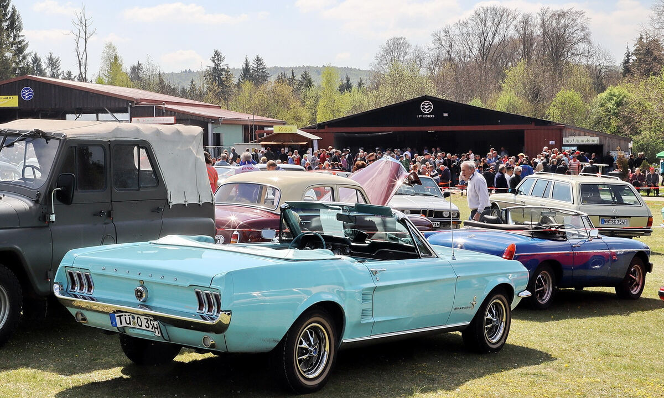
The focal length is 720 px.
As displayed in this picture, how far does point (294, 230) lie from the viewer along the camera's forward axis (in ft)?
22.6

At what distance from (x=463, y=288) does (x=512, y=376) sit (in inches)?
35.7

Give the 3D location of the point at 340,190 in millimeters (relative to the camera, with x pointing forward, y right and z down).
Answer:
(11078, 131, -123)

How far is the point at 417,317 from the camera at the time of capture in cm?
643

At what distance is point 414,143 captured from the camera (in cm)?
5806

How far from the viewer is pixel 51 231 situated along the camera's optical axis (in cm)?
711

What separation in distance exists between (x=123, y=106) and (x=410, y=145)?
25.0m

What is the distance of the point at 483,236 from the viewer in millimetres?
9852

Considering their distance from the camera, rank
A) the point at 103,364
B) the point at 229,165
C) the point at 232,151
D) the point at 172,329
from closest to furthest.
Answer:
the point at 172,329, the point at 103,364, the point at 229,165, the point at 232,151

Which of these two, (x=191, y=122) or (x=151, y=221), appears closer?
(x=151, y=221)

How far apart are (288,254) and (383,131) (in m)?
47.3

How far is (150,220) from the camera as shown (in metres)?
8.07

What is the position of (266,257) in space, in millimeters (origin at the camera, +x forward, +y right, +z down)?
(5523, -500, 449)

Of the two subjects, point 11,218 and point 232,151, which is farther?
point 232,151

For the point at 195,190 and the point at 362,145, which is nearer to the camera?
the point at 195,190

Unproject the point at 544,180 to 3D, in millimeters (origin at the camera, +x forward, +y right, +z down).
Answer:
(17172, 5029, -439)

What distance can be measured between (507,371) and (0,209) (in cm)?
494

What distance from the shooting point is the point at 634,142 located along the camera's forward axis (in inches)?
2247

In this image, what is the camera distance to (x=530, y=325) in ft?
29.2

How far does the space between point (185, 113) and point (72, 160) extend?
1391 inches

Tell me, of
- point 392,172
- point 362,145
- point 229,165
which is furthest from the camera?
point 362,145

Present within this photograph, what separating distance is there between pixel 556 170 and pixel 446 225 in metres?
9.13

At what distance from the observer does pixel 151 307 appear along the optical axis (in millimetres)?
5160
